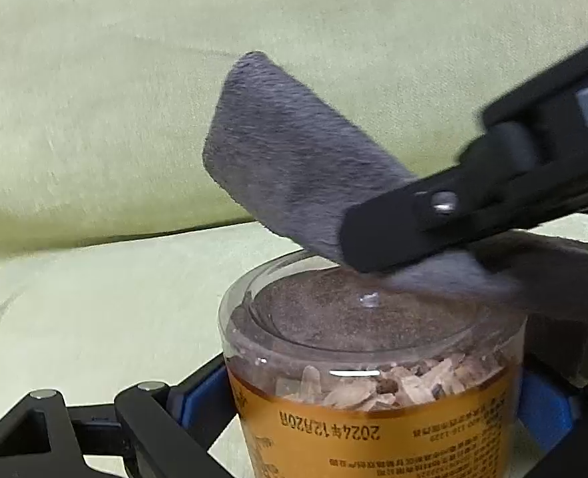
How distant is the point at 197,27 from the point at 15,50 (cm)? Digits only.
18
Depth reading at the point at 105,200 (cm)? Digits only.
43
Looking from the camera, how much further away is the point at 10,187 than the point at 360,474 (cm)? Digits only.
33
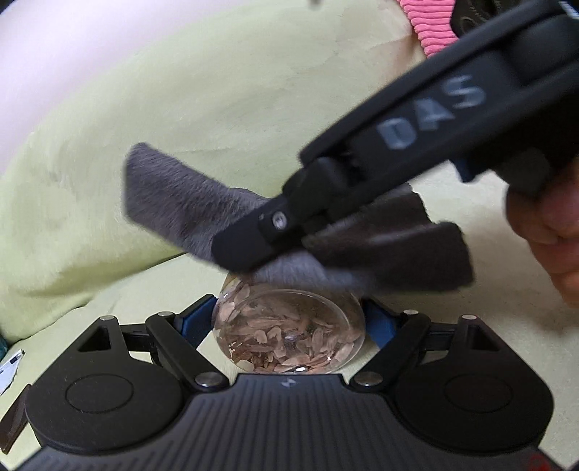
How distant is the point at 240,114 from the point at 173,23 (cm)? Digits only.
20
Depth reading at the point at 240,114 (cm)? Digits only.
33
